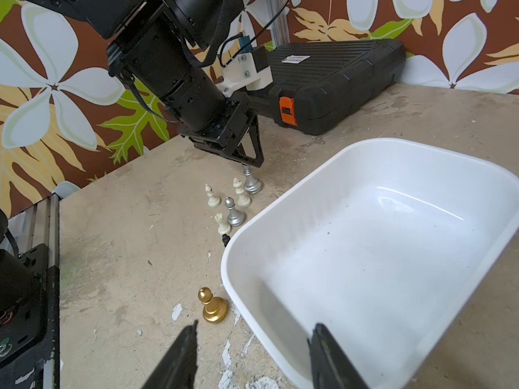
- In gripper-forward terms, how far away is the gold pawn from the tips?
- 0.122 m.
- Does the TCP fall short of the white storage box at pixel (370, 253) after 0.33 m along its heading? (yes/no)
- No.
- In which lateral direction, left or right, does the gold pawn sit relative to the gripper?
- The answer is left.
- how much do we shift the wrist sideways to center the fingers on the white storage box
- 0.122 m to the right.
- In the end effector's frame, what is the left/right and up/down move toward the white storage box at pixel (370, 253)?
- The gripper should go 0.122 m to the right and 0.082 m down.
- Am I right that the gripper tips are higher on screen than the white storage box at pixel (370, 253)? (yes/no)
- No.
